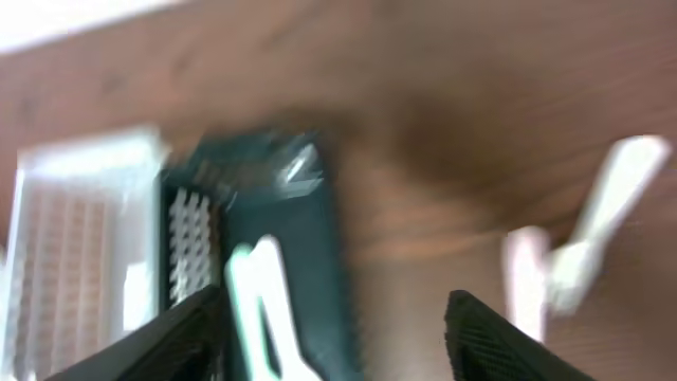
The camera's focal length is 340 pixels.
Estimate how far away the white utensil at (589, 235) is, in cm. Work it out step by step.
Actual span ≈ 15.9 cm
Edges: (550, 303), (649, 135)
Span in pixels = sqrt((649 - 550)^2 + (303 - 135)^2) = 195 px
Distance from the camera = focal length * actual span / span in pixels = 340 * 15.9 / 195 = 27.7 cm
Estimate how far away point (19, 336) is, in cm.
24.1
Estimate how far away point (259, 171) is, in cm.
27.8
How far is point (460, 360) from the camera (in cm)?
8.7
